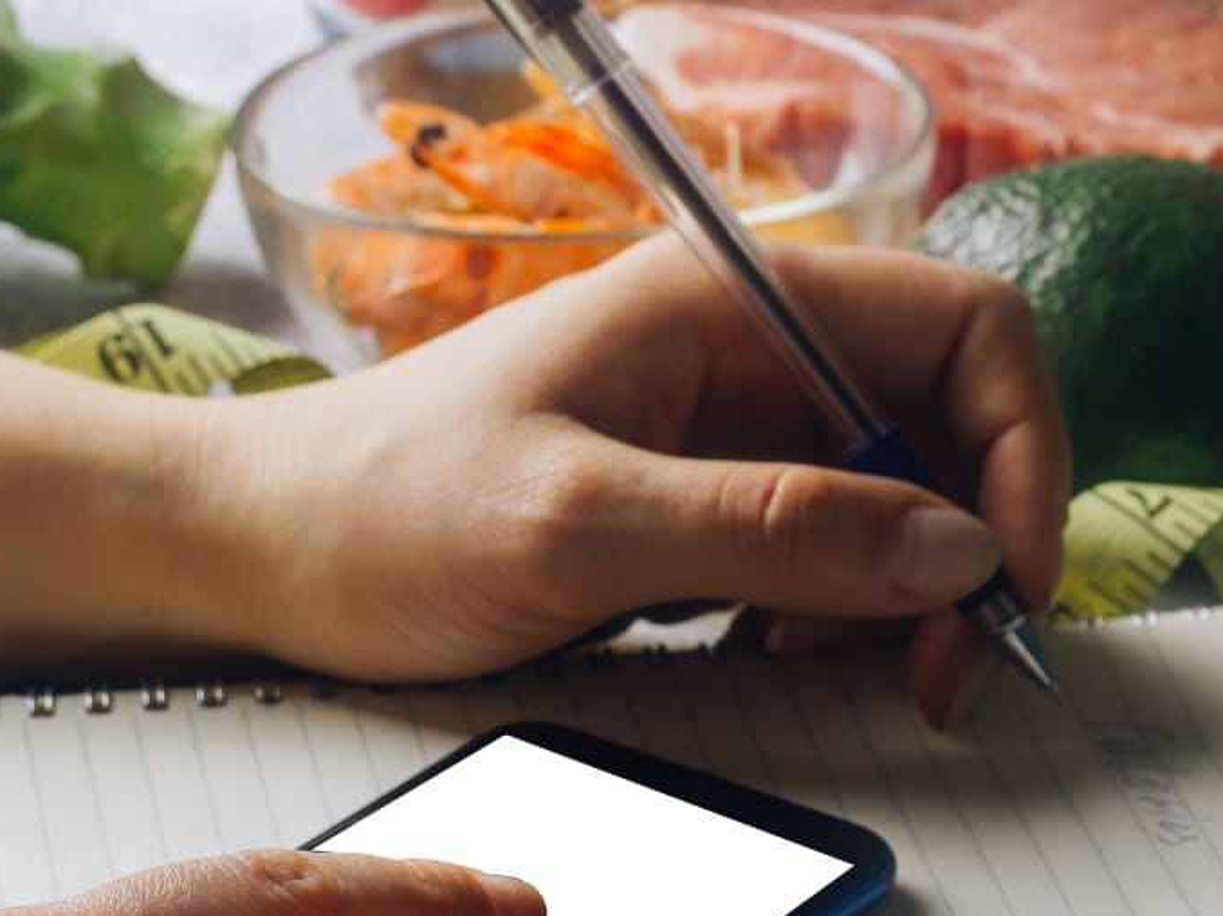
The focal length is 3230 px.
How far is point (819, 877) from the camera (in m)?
0.429
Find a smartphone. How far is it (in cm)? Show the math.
Pixel: (632, 859)
Endpoints: (356, 812), (861, 911)
Size in pixels = √((861 − 356)² + (911 − 812)²) = 515 px
Physical size ≈ 6.9 cm
Depth = focal length × physical size ÷ size in pixels = 3230 × 6.9 ÷ 515 = 43.3 cm
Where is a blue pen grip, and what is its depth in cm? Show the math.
Pixel: (913, 473)
Endpoints: (872, 437), (994, 595)
Size in pixels = √((994 − 872)² + (595 − 437)²) = 200 px
Physical size ≈ 3.0 cm
Depth = focal length × physical size ÷ size in pixels = 3230 × 3.0 ÷ 200 = 48.5 cm
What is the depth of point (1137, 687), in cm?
48.1
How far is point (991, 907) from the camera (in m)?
0.432
